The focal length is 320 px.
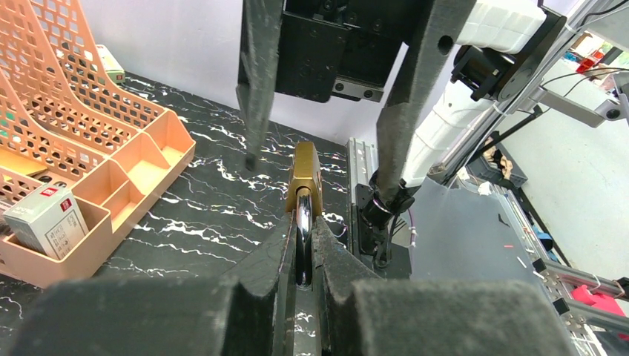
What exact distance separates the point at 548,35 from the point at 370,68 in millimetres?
334

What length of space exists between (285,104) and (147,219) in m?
0.455

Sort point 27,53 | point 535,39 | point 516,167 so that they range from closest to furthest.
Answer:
point 535,39 → point 27,53 → point 516,167

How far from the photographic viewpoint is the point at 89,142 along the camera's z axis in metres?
0.568

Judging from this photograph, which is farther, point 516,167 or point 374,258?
point 516,167

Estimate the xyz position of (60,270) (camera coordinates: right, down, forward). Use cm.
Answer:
(-28.1, 10.1, 35.8)

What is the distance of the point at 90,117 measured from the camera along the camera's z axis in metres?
0.535

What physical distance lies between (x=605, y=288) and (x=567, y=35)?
635mm

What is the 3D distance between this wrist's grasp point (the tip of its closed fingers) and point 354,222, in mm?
535

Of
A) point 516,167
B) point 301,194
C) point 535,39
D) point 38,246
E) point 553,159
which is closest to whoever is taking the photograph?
point 301,194

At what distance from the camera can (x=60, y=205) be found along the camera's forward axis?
1.164 feet

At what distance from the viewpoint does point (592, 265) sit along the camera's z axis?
2.048 metres

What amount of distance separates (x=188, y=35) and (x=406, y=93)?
73.3cm

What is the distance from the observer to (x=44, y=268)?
0.362m

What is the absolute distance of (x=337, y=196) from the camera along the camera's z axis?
2.384 ft

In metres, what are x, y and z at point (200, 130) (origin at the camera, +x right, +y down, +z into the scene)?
(-0.242, -0.112, 0.718)

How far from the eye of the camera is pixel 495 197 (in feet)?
3.205

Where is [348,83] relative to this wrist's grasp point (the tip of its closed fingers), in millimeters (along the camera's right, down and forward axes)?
(28, -82, 61)

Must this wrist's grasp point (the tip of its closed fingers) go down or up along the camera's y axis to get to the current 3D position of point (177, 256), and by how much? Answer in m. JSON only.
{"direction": "down", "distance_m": 0.099}

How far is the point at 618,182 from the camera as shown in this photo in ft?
6.635

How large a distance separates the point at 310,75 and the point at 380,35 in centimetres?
4.7

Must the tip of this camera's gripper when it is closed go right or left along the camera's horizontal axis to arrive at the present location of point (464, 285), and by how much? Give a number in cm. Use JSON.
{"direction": "right", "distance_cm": 1.9}

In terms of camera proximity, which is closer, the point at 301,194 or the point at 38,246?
the point at 301,194

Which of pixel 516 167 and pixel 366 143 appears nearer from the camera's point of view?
pixel 366 143

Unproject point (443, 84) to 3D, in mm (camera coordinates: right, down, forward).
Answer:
(327, -233, 773)

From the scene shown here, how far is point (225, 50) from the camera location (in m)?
0.761

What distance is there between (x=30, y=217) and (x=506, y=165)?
9.599ft
